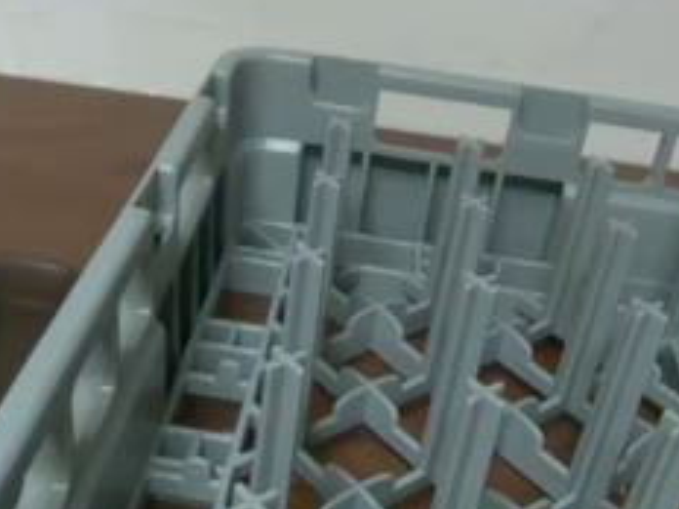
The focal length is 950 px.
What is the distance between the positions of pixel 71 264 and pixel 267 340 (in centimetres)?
10.9

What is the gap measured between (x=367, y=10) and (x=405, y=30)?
2.7cm

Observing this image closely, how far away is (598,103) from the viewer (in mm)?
420

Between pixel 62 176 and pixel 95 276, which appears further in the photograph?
pixel 62 176

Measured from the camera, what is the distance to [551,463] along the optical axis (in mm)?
340

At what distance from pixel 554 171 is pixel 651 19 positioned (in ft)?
0.63

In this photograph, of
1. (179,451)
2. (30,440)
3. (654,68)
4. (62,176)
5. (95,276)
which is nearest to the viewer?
(30,440)

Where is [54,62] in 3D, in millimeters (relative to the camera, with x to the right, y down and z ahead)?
(-186, -125, 614)

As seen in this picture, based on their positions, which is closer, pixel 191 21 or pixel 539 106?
pixel 539 106

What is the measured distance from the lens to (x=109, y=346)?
0.873 ft

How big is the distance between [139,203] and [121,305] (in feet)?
0.11

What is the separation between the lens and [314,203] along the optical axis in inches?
15.68

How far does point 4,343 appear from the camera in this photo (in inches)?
14.96

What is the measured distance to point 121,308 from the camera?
28.2 centimetres

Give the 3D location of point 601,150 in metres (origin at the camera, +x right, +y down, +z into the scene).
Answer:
(0.166, -0.066, 0.605)

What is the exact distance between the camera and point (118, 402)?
27.4 cm

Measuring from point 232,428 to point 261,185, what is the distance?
0.454ft

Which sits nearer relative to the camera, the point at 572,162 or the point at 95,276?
the point at 95,276

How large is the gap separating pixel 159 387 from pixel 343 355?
93 millimetres

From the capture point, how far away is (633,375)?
30.0 centimetres

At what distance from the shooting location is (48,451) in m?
0.23

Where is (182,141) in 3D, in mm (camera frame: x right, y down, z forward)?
(-56, -40, 336)

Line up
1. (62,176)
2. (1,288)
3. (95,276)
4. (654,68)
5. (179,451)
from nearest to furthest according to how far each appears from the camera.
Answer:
(95,276), (179,451), (1,288), (62,176), (654,68)
